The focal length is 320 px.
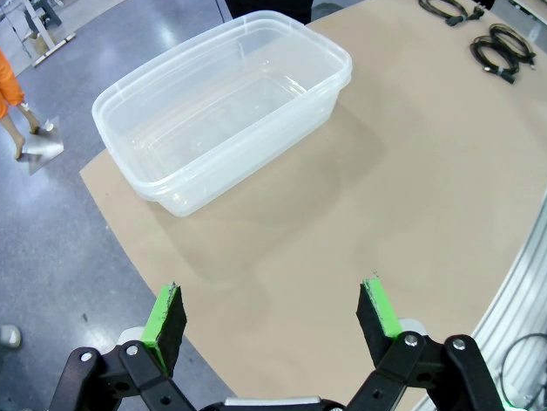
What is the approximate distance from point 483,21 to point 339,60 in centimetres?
70.3

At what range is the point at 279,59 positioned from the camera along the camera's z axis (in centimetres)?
50.7

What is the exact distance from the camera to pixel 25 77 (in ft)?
6.814

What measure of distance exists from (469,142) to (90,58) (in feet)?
8.632

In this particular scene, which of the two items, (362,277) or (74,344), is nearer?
(362,277)

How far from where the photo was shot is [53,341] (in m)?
1.154

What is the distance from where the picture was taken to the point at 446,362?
8.3 cm

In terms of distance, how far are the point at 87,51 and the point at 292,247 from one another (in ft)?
8.809

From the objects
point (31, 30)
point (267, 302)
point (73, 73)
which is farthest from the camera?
point (31, 30)

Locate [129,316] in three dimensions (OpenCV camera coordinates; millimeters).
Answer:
(-633, 484, 1230)

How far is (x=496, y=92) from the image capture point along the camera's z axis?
53.4 cm

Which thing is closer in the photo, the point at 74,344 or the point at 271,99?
the point at 271,99

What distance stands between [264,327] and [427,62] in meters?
0.597

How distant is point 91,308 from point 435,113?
4.899 ft

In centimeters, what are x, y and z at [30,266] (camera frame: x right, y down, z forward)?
(-131.6, 32.3, 132.3)

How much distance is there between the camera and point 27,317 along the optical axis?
1.198 metres

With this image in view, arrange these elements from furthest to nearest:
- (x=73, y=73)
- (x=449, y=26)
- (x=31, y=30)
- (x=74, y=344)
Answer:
(x=31, y=30) > (x=73, y=73) > (x=74, y=344) > (x=449, y=26)

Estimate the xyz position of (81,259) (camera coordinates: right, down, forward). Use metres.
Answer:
(-0.949, 0.263, 1.346)

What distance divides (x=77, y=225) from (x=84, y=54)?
1.612 meters

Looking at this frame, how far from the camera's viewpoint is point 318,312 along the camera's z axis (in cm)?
36.3

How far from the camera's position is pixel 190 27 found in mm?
2111

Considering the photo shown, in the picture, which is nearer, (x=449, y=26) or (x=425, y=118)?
(x=425, y=118)

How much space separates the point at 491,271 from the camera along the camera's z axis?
37.3 cm
